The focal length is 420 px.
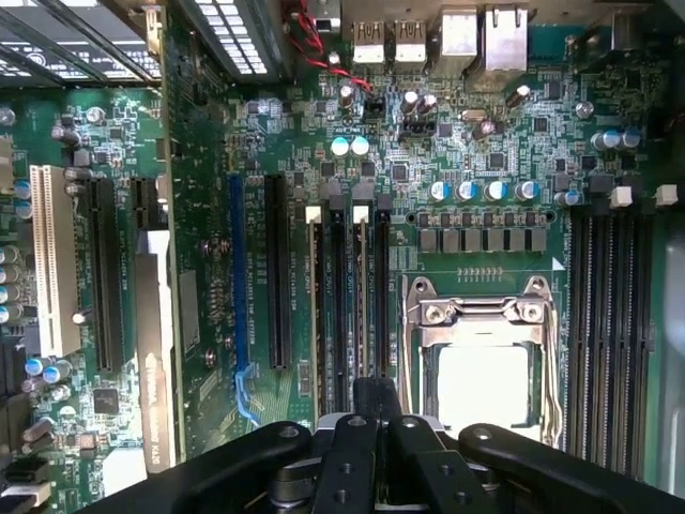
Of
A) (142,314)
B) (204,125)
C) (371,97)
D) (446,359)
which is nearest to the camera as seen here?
(142,314)

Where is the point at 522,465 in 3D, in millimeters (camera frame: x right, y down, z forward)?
(39, 44, 91)

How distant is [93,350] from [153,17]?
0.503 ft

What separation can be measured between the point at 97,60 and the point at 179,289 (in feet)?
0.36

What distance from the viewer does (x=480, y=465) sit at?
9.8cm

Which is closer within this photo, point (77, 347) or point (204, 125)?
point (204, 125)

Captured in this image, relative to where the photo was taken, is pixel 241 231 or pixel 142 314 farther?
pixel 241 231

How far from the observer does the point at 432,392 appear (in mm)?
199

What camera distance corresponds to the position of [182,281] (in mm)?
135

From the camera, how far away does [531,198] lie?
0.19 metres

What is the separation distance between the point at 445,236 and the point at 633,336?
0.11 m

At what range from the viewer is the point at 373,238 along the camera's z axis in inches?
7.76

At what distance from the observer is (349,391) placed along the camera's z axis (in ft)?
0.66

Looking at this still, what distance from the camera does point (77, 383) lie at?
0.20 metres

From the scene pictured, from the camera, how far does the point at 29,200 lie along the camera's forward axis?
0.19m

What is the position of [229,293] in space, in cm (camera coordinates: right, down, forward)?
(-4.9, 1.4, 18.3)

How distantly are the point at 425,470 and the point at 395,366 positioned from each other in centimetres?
11.9

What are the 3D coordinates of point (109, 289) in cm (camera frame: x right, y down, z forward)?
(-10.9, 1.3, 19.7)

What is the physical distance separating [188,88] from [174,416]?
0.11m

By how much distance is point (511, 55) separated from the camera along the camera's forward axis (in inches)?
6.54

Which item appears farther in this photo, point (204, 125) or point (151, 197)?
point (151, 197)

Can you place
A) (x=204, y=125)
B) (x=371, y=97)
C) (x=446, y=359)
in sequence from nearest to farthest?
(x=204, y=125) < (x=371, y=97) < (x=446, y=359)

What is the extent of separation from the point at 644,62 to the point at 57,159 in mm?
280
